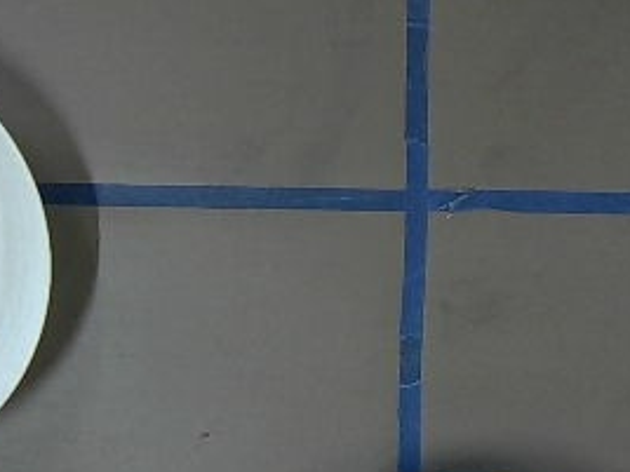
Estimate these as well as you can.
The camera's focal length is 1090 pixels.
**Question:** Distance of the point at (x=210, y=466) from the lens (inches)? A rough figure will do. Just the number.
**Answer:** 20

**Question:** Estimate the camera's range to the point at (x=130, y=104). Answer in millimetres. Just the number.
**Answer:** 490

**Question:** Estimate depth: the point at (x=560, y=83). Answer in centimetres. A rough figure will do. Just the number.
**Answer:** 48

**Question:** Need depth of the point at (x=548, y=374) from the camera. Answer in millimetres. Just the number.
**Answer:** 493

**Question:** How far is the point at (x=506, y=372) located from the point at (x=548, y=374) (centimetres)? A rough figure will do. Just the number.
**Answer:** 2

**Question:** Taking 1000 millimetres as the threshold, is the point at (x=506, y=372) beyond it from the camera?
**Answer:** No

